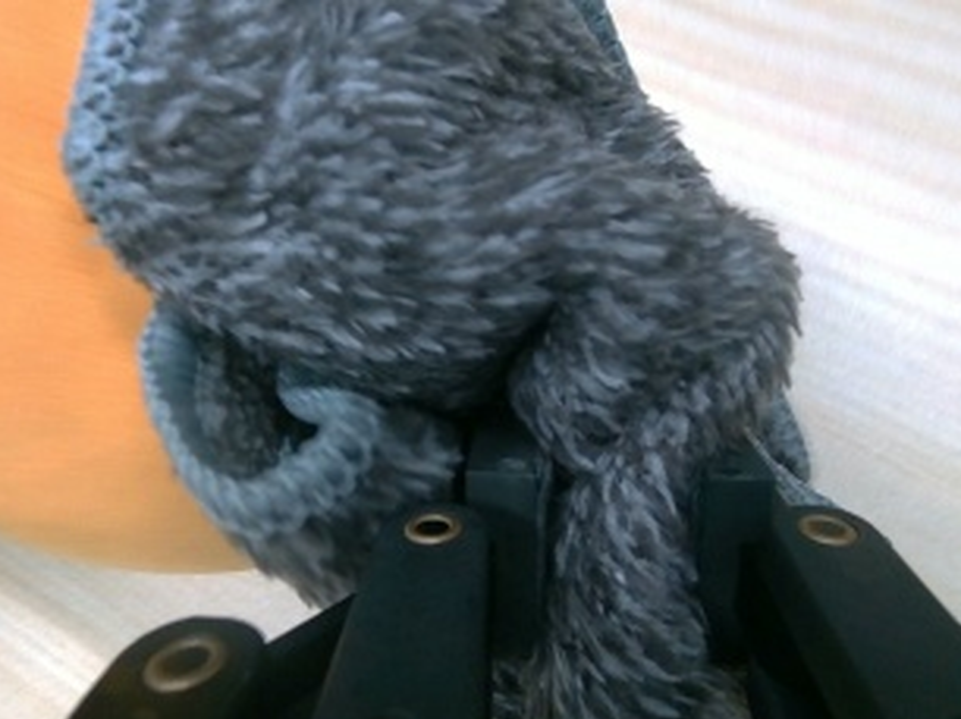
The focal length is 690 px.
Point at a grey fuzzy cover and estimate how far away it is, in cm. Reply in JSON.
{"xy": [403, 199], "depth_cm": 7.1}
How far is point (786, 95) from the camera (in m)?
0.171
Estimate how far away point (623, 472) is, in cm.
7.7
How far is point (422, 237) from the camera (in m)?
0.071
